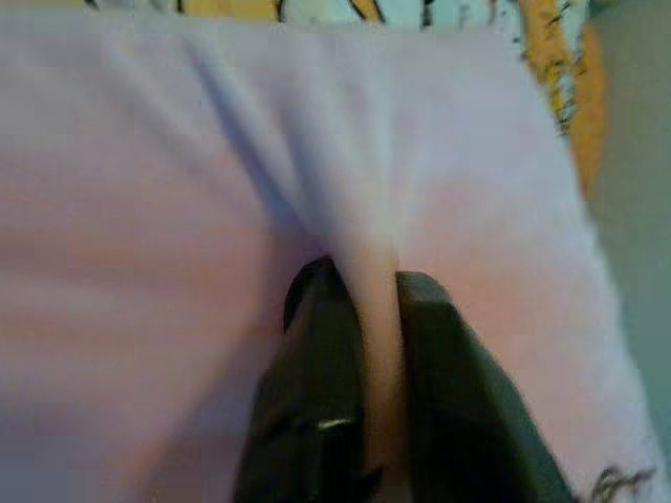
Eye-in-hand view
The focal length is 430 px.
Q: Estimate depth: pixel (514, 36).
A: 661 mm
Q: whether pixel (265, 99) is farther from the viewer than pixel (502, 25)
(yes/no)
A: no
Q: Quick check: how far is pixel (502, 25) from pixel (514, 36)?
A: 49 mm
Q: Pixel (331, 160) — depth?
A: 101 mm
Q: Who's closer to the camera, pixel (446, 143) or pixel (333, 210)?
A: pixel (333, 210)
